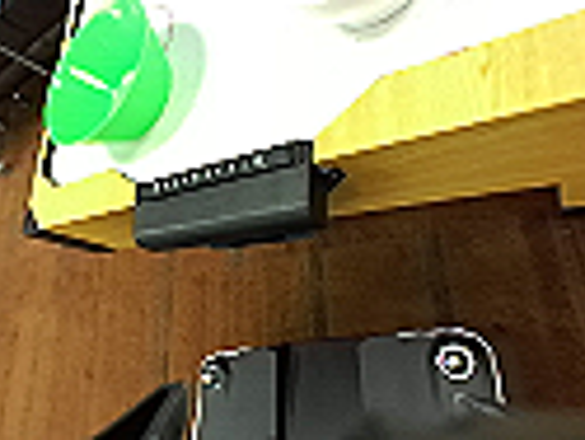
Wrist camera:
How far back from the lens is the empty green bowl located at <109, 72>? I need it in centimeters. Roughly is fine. 58 centimeters.
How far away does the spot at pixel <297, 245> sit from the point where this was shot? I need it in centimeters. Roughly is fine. 128 centimeters.
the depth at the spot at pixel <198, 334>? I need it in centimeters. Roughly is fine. 140 centimeters.
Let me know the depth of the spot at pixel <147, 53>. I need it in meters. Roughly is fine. 0.46 meters.
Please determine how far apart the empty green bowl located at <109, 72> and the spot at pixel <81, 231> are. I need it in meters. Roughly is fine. 0.23 meters.
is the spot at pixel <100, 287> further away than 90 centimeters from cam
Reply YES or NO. YES.
